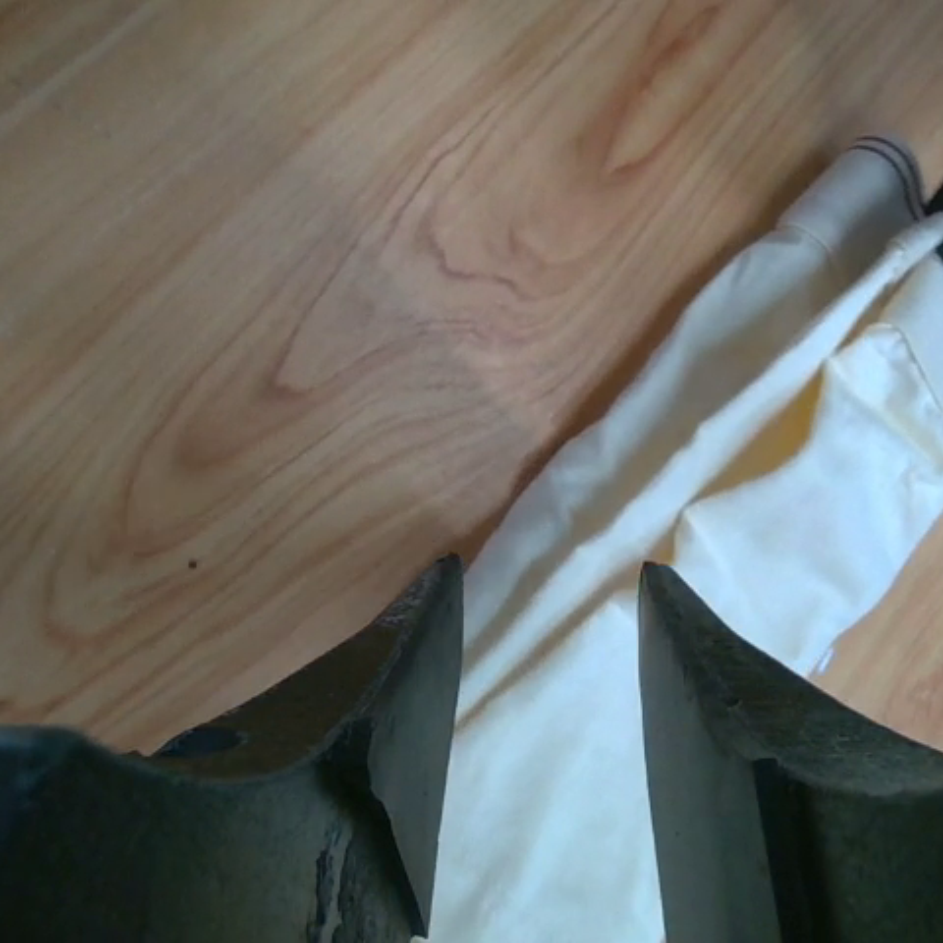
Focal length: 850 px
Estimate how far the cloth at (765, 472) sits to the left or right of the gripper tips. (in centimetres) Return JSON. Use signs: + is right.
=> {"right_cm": 4.8}
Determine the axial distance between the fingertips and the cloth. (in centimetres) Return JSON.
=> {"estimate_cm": 4.2}
